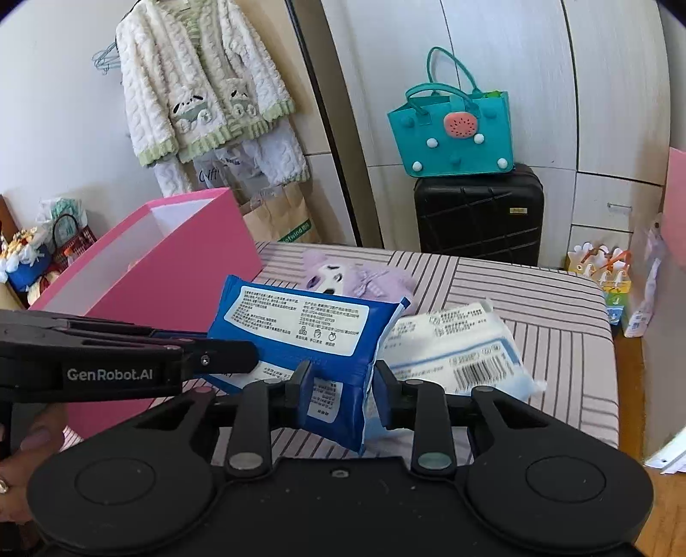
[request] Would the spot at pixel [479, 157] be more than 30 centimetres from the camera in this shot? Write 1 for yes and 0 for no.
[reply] 1
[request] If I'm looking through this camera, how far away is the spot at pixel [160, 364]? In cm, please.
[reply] Approximately 9.9 centimetres.
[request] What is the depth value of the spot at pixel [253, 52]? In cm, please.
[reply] Approximately 81.9 centimetres.
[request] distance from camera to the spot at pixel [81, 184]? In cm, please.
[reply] Approximately 100.6 centimetres.
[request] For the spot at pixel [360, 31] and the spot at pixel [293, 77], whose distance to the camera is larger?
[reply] The spot at pixel [293, 77].
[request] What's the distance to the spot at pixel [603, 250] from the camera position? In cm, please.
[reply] Approximately 79.2 centimetres.
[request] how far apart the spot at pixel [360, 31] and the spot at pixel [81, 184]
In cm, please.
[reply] Approximately 127.8 centimetres.
